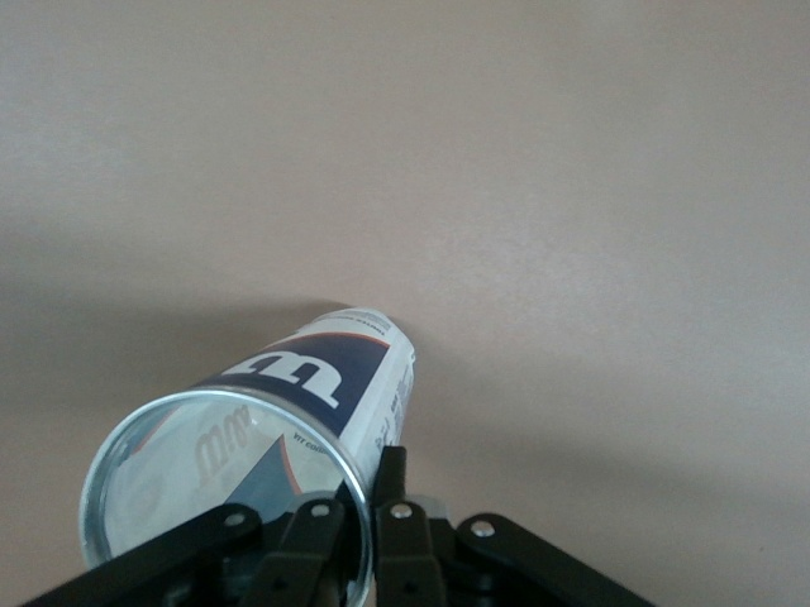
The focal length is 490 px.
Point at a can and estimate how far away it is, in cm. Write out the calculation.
Pixel: (296, 423)
Edges: (122, 421), (378, 459)
Apparent size = √((378 - 122)² + (459 - 421)²) = 259 px
Real size ≈ 7.1 cm
Depth = focal length · real size / apparent size = 490 · 7.1 / 259 = 13.4 cm
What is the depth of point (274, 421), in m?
0.20
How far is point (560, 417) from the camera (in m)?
0.39
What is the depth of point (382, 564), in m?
0.09
